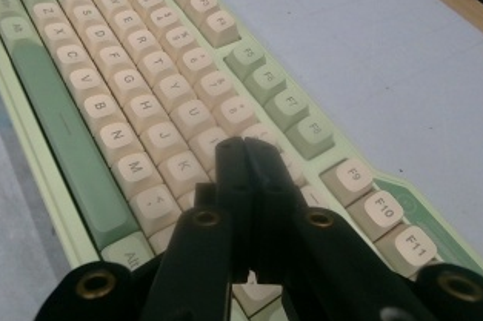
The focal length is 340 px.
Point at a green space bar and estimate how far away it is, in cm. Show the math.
Position in the image: (102, 206)
Edge pixels: (51, 149), (88, 130)
Apparent span = sqrt((88 - 51)^2 + (149 - 130)^2) = 42 px
Real span ≈ 1.8 cm
Distance = focal length * real span / apparent span = 340 * 1.8 / 42 = 14.6 cm
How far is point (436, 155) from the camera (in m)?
0.220
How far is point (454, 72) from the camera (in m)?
0.272
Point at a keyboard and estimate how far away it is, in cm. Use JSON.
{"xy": [139, 76], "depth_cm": 17.2}
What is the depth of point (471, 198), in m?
0.206
